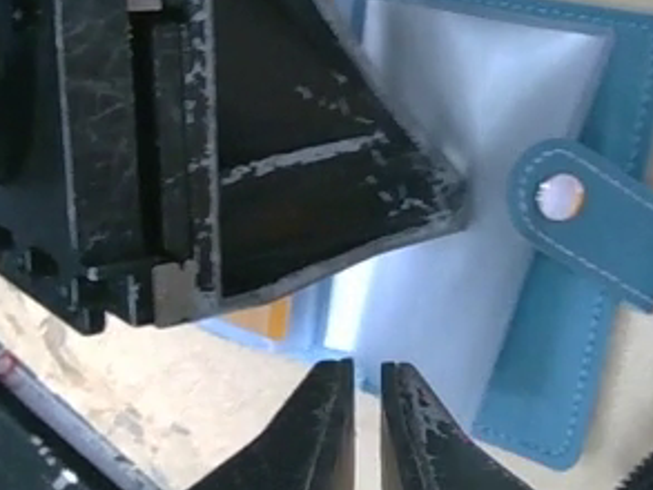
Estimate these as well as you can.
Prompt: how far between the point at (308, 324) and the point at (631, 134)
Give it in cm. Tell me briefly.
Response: The estimated distance from the point at (631, 134) to the point at (308, 324) is 9.7 cm.

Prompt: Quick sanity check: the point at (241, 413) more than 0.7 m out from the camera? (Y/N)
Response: N.

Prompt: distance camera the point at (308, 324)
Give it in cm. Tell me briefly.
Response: From the viewpoint of this photo, the point at (308, 324) is 25.5 cm away.

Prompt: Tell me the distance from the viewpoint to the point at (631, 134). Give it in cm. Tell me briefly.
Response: Measured from the camera, the point at (631, 134) is 20.4 cm away.

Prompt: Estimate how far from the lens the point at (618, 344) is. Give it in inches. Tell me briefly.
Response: The depth of the point at (618, 344) is 8.5 in.

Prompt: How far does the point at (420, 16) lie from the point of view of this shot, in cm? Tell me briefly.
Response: The point at (420, 16) has a depth from the camera of 22.5 cm.

